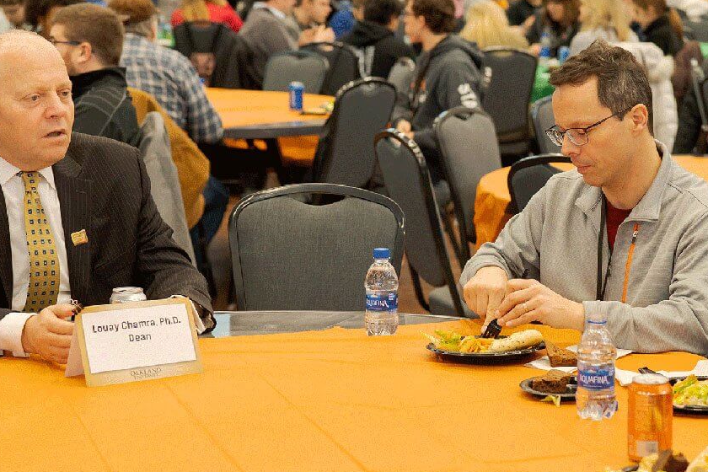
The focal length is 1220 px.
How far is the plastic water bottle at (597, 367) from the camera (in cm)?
196.6
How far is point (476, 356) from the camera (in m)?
2.289
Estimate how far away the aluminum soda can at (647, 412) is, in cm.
177.4
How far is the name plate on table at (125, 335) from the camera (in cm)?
219.9
